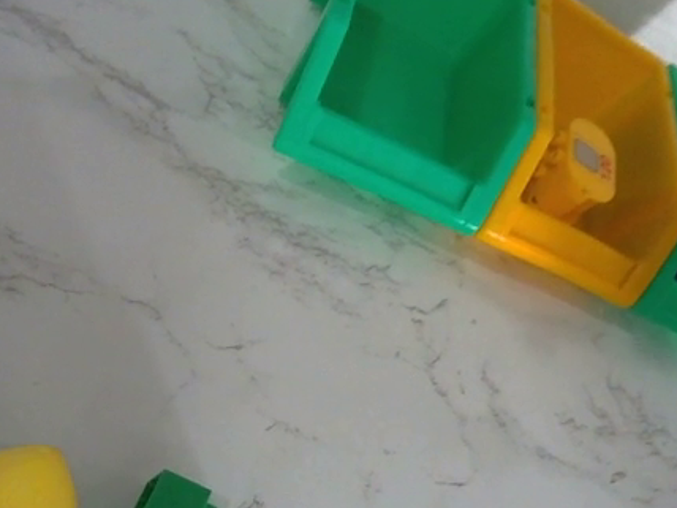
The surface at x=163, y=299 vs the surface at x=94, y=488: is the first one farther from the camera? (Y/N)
Y
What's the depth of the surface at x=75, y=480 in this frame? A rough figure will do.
About 23 centimetres from the camera.
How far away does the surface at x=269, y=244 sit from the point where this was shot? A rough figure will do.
Roughly 31 centimetres from the viewpoint.
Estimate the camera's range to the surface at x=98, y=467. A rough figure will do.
Roughly 24 centimetres from the viewpoint.
